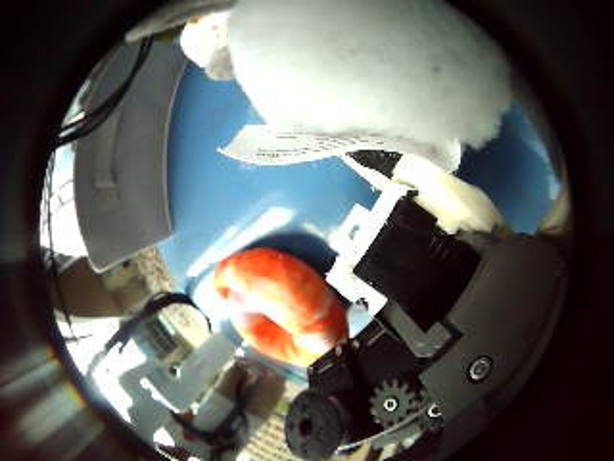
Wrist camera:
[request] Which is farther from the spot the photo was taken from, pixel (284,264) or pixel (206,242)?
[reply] Pixel (206,242).
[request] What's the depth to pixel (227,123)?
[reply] Around 0.096 m.
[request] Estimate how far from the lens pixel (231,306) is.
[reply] Around 0.113 m.
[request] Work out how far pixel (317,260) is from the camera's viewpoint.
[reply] Around 0.105 m.
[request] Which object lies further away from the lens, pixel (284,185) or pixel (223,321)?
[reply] Pixel (223,321).
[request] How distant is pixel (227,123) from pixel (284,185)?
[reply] Around 0.077 m.
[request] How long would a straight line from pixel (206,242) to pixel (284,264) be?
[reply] Around 0.130 m.
